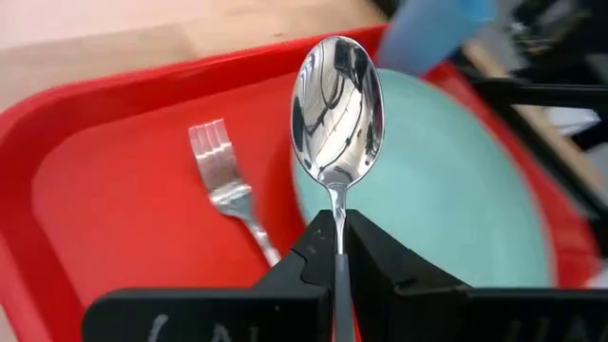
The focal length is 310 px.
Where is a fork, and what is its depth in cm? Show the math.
Location: (220, 170)
Opposite edges: (212, 204), (251, 188)
Apparent span = sqrt((251 - 212)^2 + (204 - 188)^2) = 42 px
Actual span ≈ 2.9 cm
Depth = focal length * actual span / apparent span = 310 * 2.9 / 42 = 21.4 cm
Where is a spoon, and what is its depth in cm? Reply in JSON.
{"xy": [337, 104], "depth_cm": 11.5}
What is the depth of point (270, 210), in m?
0.23
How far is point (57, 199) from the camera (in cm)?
17.6
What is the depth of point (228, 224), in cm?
21.0
